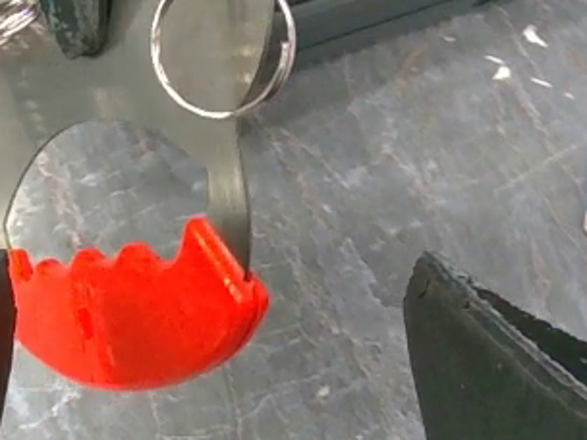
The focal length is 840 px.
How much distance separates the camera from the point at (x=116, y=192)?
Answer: 304 mm
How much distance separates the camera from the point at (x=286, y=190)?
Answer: 334 mm
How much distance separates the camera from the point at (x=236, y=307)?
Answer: 132 mm
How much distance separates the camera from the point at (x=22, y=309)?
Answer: 193 mm
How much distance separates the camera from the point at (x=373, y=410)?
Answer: 316 mm
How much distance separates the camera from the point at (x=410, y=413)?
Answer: 318 mm
